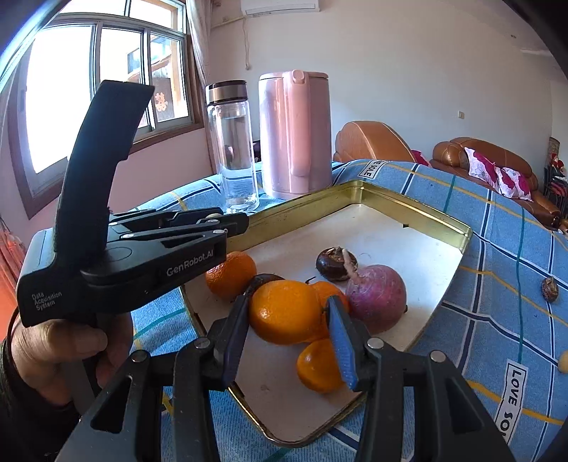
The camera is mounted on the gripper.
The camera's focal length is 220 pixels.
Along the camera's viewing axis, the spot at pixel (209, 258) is 11.3 cm out.
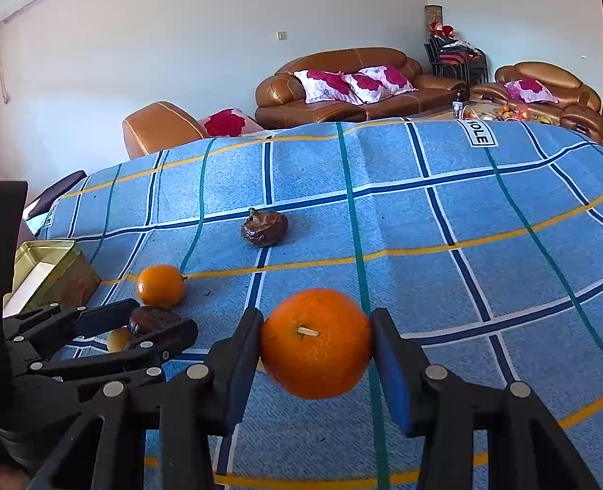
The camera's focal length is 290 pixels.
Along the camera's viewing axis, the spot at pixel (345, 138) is 28.9 cm out.
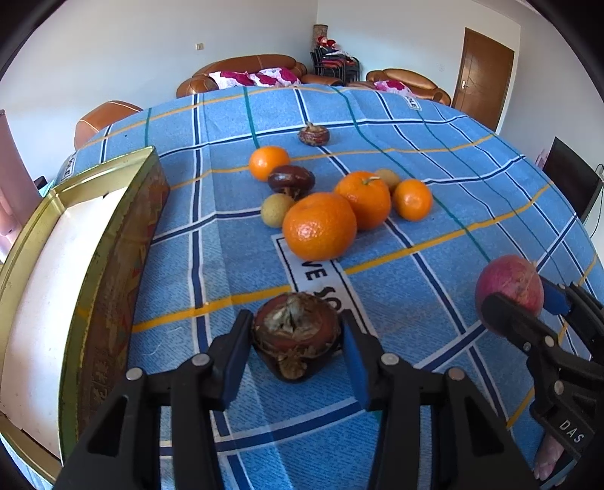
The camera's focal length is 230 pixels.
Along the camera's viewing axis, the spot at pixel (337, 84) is 263.9 cm out.
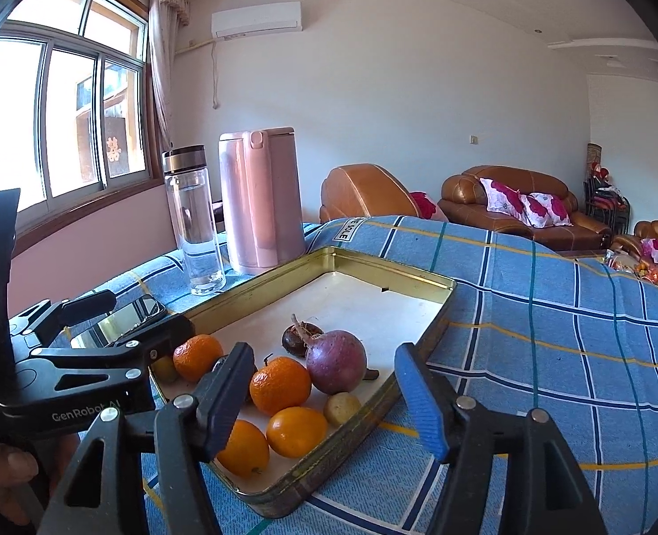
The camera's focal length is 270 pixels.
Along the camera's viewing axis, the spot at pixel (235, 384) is 8.8 cm out.
